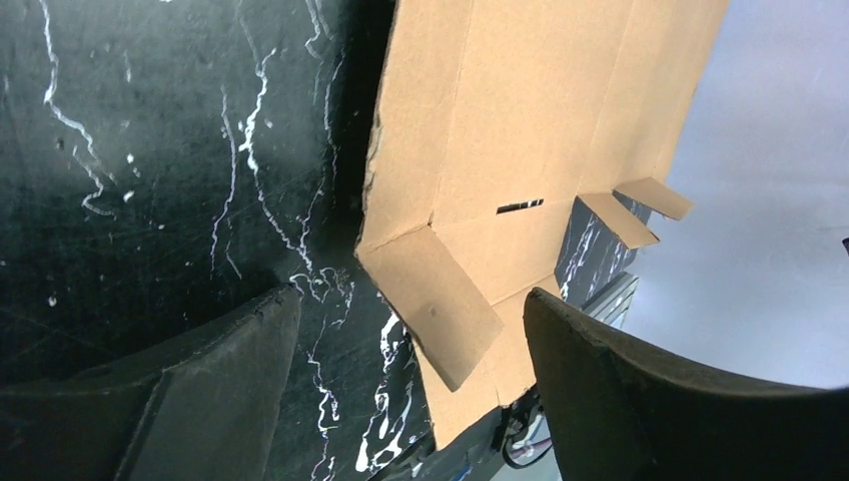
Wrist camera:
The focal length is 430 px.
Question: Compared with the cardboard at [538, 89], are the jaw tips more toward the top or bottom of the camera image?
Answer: Bottom.

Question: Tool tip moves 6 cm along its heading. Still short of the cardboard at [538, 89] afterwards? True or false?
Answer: True.

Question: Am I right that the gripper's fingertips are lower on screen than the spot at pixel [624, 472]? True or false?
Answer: False.

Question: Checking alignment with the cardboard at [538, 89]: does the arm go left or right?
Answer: Right.

